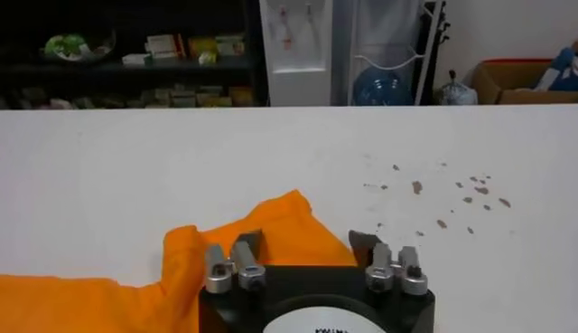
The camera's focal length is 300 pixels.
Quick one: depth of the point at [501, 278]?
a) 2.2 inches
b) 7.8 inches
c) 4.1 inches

b)

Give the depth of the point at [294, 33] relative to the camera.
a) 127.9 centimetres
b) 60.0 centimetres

a)

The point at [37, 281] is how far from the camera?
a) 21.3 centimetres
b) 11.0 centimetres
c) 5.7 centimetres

a)

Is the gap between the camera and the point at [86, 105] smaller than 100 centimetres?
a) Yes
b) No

b)

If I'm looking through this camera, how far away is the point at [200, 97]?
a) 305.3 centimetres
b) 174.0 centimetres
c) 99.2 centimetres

b)

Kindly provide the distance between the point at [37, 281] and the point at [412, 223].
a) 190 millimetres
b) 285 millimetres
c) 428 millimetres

b)

